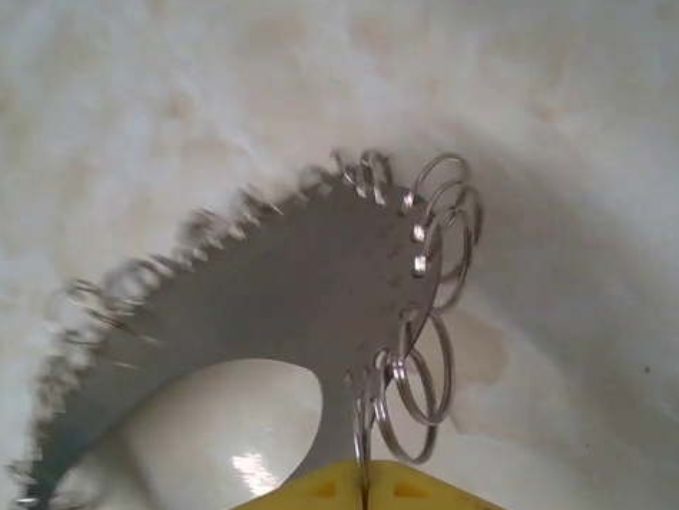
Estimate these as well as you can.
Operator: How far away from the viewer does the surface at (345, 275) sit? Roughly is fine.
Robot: 18 cm
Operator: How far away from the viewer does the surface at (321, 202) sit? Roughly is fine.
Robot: 19 cm
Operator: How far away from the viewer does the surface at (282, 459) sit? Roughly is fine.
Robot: 17 cm
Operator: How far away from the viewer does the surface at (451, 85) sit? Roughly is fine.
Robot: 18 cm
